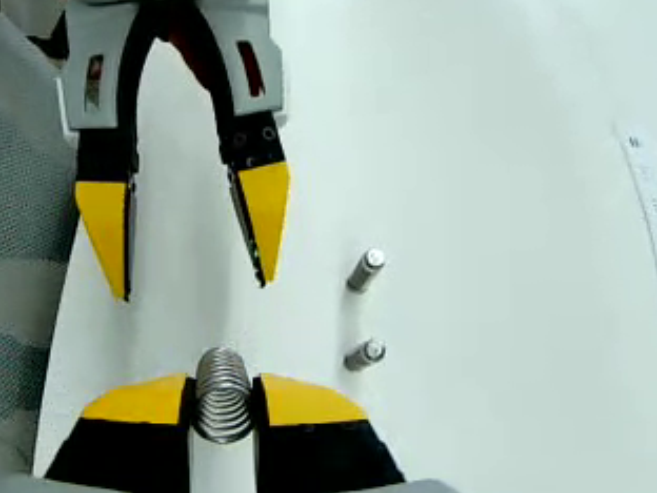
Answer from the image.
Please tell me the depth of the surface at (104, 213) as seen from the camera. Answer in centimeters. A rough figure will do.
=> It's 15 centimeters away.
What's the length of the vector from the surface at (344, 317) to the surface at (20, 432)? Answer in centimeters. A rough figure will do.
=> Just about 26 centimeters.
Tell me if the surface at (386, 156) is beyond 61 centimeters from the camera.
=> no
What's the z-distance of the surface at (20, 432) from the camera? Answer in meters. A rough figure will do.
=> Somewhere near 0.26 meters.
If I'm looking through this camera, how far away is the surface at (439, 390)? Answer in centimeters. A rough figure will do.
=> Looks like 32 centimeters.
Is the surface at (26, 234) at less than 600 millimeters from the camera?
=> yes
